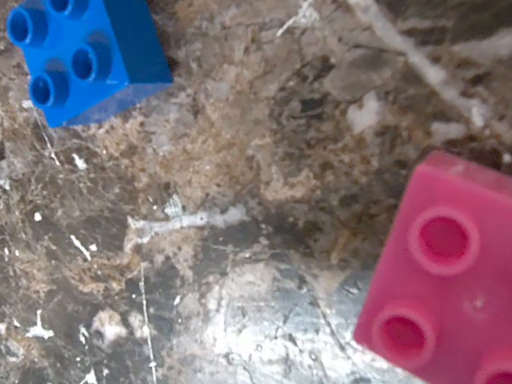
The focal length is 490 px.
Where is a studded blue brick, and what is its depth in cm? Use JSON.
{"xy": [82, 28], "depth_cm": 12.2}
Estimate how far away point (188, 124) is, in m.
0.14
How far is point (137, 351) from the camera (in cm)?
16.3
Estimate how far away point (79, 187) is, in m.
0.16
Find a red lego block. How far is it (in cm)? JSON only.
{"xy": [506, 276], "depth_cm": 7.1}
